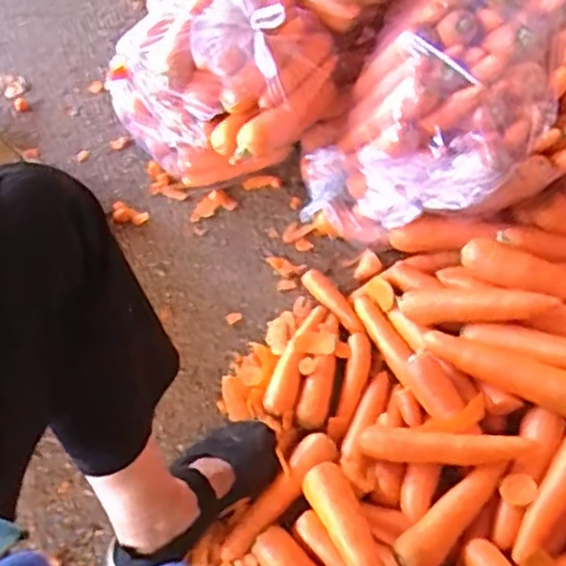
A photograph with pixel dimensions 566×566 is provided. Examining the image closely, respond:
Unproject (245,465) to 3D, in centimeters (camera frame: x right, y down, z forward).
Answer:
(-4.6, 22.1, 83.7)

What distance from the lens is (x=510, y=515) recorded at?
0.807 m

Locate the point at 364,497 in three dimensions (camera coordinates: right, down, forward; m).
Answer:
(0.098, 0.260, 0.850)

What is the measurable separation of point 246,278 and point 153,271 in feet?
0.458

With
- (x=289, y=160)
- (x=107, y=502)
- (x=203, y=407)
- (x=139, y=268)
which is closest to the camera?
(x=107, y=502)

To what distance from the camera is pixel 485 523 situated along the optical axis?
815 millimetres

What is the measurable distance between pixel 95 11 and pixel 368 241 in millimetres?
803

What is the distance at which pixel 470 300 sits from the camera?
90.3 cm

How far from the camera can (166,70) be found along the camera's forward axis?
3.046ft

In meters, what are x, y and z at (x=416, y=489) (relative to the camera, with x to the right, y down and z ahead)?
(0.156, 0.243, 0.830)

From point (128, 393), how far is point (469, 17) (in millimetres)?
664

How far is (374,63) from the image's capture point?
3.313 feet

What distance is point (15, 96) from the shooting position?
123.0cm

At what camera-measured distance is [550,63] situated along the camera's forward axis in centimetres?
89.8

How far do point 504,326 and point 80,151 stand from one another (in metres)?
0.735

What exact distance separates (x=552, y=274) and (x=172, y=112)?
1.871 ft

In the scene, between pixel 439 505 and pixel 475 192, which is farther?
pixel 475 192

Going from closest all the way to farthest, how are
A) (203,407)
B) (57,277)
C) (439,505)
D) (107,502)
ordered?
(57,277)
(107,502)
(439,505)
(203,407)

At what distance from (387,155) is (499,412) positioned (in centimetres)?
36.2

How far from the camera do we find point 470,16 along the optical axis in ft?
3.050

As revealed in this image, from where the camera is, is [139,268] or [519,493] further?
[139,268]

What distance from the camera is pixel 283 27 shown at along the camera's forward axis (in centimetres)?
99.7

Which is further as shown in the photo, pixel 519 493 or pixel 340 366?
pixel 340 366
